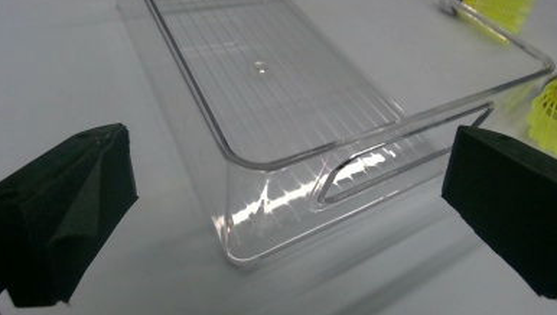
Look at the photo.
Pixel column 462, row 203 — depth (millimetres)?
85mm
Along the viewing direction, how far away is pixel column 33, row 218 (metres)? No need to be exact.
0.05m
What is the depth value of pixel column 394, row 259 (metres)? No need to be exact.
0.15m
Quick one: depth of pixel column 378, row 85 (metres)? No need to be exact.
0.24m
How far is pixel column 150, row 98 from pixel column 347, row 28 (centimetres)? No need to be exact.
19cm
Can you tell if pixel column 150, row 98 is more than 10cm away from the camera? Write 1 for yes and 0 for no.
1
